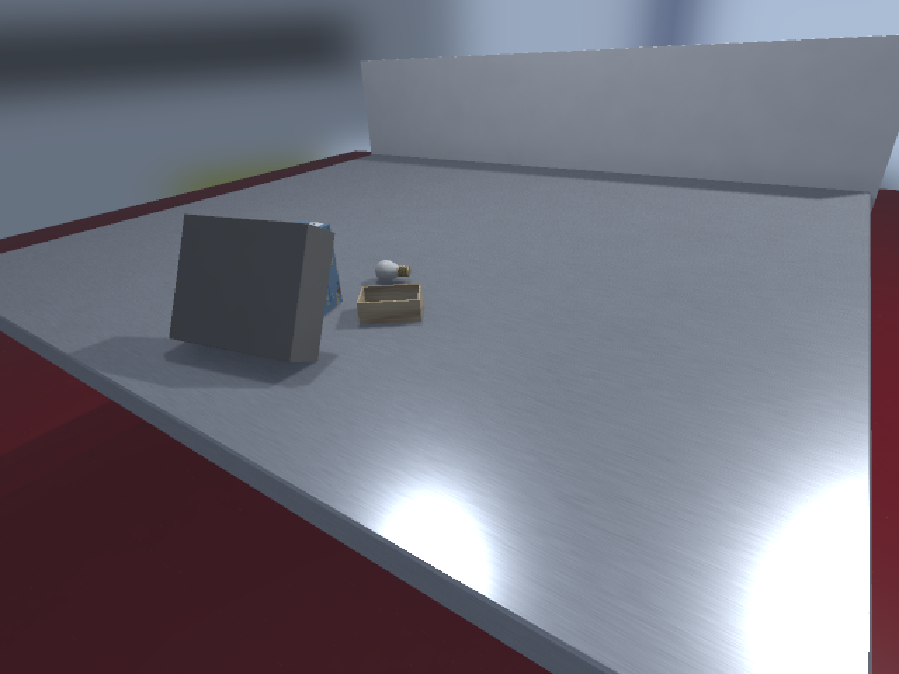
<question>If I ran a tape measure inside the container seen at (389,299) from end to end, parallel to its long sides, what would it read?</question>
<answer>About 62 millimeters.</answer>
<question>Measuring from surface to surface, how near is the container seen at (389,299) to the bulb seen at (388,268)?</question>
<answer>About 60 millimeters.</answer>
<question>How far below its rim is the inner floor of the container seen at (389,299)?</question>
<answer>About 23 millimeters.</answer>
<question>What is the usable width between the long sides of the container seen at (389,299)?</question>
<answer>About 41 millimeters.</answer>
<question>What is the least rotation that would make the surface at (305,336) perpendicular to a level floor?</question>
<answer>About 0°.</answer>
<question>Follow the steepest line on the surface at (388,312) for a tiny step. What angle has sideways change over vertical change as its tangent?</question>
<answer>About 0°.</answer>
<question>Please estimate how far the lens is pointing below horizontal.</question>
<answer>About 29°.</answer>
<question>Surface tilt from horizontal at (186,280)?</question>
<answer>About 61°.</answer>
